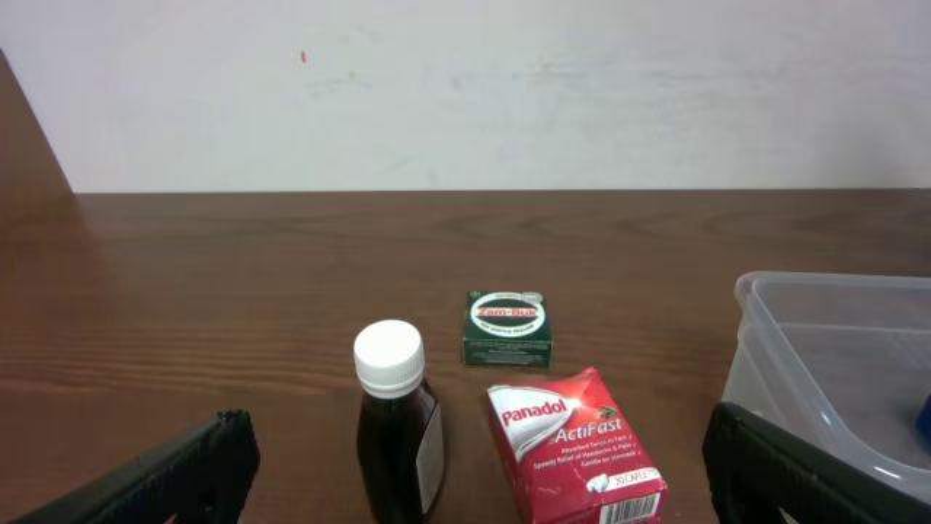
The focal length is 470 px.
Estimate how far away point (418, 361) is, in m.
0.203
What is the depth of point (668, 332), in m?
0.371
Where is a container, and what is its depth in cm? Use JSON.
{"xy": [829, 377], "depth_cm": 28.8}
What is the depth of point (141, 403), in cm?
32.0
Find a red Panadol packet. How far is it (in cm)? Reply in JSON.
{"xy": [586, 479], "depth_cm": 22.8}
